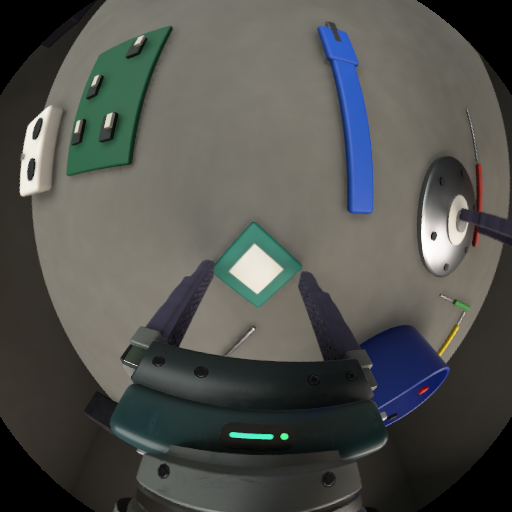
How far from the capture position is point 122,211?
0.559 feet

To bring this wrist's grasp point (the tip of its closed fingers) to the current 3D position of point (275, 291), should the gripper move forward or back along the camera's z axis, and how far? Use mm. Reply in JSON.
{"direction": "forward", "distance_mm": 25}

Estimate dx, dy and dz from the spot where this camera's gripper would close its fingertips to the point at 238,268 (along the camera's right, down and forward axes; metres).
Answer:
(-0.019, -0.004, 0.014)

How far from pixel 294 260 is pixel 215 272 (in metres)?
0.08

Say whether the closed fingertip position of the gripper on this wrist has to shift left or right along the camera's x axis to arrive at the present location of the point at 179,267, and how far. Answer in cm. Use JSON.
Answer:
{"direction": "left", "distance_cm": 8.7}

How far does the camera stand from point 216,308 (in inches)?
8.19

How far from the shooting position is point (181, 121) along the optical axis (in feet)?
0.46

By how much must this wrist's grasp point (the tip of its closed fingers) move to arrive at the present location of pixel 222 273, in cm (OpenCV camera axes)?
(-3.6, 0.1, 1.9)

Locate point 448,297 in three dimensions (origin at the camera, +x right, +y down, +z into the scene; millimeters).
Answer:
(370, 80, 201)

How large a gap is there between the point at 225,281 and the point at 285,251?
0.07 m

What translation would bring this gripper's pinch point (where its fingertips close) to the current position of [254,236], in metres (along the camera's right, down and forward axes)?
(-0.002, -0.036, 0.005)

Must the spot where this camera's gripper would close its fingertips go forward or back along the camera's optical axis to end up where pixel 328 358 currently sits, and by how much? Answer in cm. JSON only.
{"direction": "back", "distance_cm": 8.6}

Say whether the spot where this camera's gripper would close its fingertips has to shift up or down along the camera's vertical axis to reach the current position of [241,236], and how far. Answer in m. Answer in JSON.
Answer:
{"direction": "up", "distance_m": 0.036}

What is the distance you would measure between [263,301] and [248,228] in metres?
0.08

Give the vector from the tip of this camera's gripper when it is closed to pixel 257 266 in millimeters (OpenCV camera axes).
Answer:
(0, -7, 13)

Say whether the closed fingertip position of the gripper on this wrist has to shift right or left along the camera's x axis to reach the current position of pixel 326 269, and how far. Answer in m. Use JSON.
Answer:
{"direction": "right", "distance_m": 0.076}

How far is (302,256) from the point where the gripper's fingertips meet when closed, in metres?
0.05

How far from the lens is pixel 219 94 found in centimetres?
13.0

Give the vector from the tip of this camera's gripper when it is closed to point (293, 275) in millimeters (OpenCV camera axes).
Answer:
(38, 3, 18)

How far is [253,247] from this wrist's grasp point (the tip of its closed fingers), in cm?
2.6
